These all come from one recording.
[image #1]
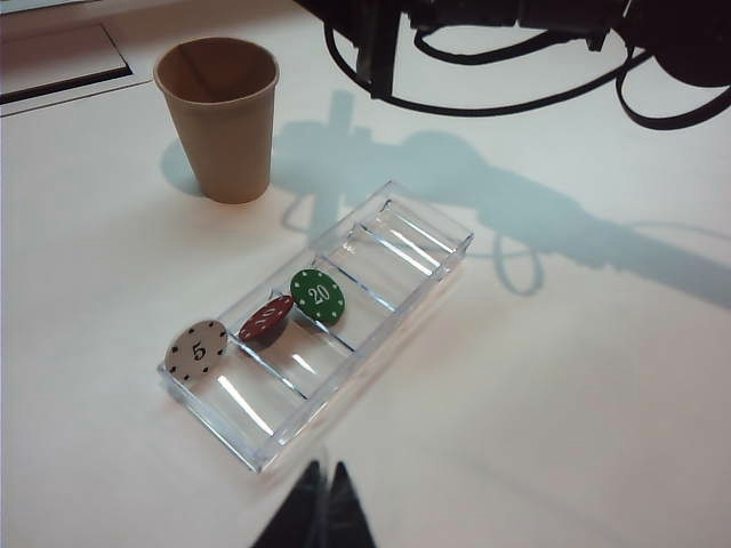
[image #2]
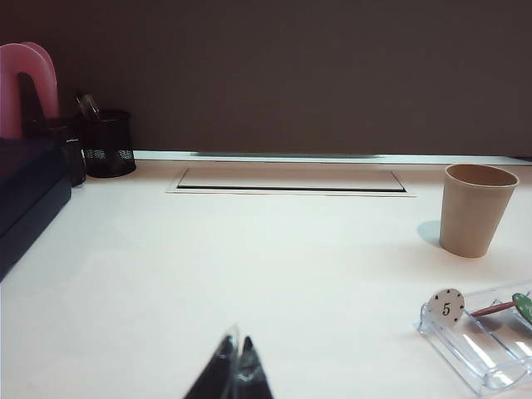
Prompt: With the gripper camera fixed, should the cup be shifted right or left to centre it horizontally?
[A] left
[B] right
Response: A

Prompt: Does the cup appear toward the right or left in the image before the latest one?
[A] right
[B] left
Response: B

